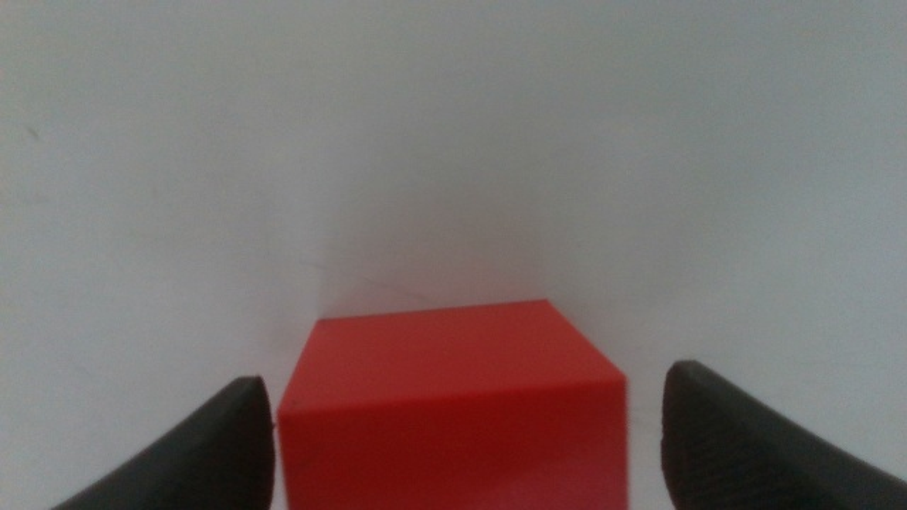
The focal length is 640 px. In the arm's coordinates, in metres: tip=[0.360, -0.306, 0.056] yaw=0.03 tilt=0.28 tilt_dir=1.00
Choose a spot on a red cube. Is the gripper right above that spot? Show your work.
Red cube: at (452, 411)
Going straight down, the gripper lands at: (474, 422)
Gap right in the picture ≈ -0.007 m
Gap up in the picture ≈ 0.010 m
Picture right, in the arm's axes = (cos(yaw), sin(yaw)) = (cos(0.03), sin(0.03)) = (1.000, 0.030)
Picture up, in the arm's axes = (-sin(yaw), cos(yaw)) = (-0.030, 1.000)
Move = gap right × picture right + gap up × picture up = -0.007 × (1.000, 0.030) + 0.010 × (-0.030, 1.000) = (-0.007, 0.010) m
New position = tip + move = (0.360, -0.306) + (-0.007, 0.010) = (0.353, -0.296) m
Length of the move = √((-0.007)² + 0.010²) = 0.012 m
Lined up (within 0.02 m)? 0.012 < 0.02, so yes
